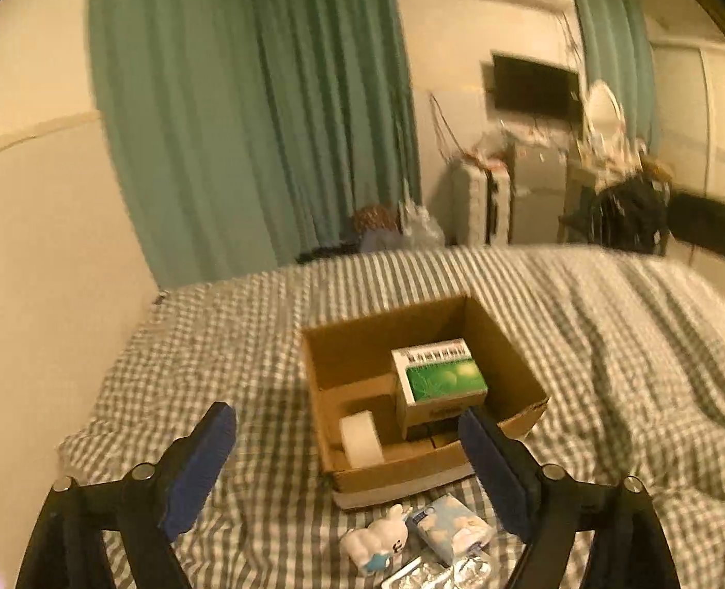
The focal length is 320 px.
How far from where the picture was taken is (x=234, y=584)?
8.14 inches

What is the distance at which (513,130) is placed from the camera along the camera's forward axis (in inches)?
69.94

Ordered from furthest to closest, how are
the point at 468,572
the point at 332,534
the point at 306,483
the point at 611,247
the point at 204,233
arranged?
the point at 611,247
the point at 204,233
the point at 306,483
the point at 332,534
the point at 468,572

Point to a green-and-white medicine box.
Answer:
[439, 376]

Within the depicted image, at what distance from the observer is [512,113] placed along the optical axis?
178.2 cm

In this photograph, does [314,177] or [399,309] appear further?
[314,177]

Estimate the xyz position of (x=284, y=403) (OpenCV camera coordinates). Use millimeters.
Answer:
(-103, 145, 398)

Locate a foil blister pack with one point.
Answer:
[435, 585]

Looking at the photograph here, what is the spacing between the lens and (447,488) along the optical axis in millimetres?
291

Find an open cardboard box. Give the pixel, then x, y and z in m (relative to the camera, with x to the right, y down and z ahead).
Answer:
[400, 476], at (0.034, 0.153, 0.238)

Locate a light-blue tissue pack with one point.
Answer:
(449, 528)

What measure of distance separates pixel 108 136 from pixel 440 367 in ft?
2.751

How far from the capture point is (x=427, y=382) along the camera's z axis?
0.321m

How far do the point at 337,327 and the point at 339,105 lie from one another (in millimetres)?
2056

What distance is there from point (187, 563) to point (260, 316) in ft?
1.428

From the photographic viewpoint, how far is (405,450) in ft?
1.087

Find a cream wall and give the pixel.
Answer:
(23, 277)

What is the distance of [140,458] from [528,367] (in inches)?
19.13

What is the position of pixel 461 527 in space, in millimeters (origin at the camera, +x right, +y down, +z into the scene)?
(96, 211, 225)

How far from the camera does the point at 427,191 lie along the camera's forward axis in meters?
2.178

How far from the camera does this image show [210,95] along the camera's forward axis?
100.6 centimetres

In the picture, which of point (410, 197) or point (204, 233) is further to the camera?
point (410, 197)
